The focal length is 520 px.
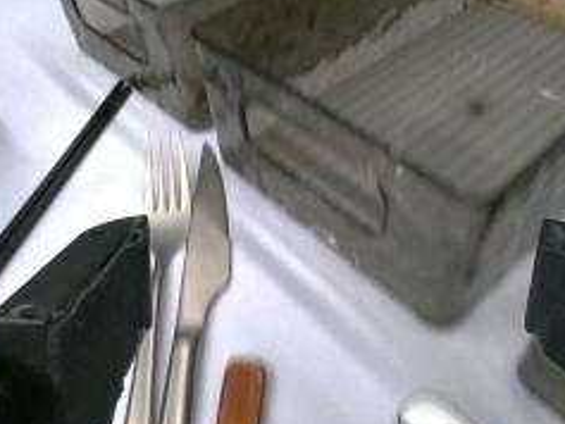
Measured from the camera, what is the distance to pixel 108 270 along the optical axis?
0.08 m

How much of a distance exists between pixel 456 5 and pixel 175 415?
1.065 feet

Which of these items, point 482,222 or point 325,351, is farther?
point 325,351

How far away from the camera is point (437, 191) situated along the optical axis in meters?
0.16

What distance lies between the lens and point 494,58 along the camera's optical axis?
12.83 inches

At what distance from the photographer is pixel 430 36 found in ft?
1.15

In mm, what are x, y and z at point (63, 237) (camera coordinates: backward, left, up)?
(-255, 107, -12)

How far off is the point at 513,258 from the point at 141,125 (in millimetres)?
216

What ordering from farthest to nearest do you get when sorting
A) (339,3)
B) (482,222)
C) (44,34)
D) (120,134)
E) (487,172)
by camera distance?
1. (44,34)
2. (120,134)
3. (339,3)
4. (487,172)
5. (482,222)

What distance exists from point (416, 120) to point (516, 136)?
0.05 m

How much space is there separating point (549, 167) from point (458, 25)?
0.733 ft

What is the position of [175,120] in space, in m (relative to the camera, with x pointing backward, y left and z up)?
(-0.309, 0.064, 0.055)

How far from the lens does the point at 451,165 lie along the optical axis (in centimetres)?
26.4

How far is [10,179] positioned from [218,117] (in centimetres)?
12.8

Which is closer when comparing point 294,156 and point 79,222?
point 294,156

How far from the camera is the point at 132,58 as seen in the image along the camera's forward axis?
0.30m

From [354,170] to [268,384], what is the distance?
3.39 inches

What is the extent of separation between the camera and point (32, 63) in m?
0.37

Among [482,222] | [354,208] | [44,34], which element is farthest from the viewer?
[44,34]

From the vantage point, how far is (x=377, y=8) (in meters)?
0.31

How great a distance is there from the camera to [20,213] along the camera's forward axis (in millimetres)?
264

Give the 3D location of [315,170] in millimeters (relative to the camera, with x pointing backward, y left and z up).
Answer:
(-207, -13, 17)
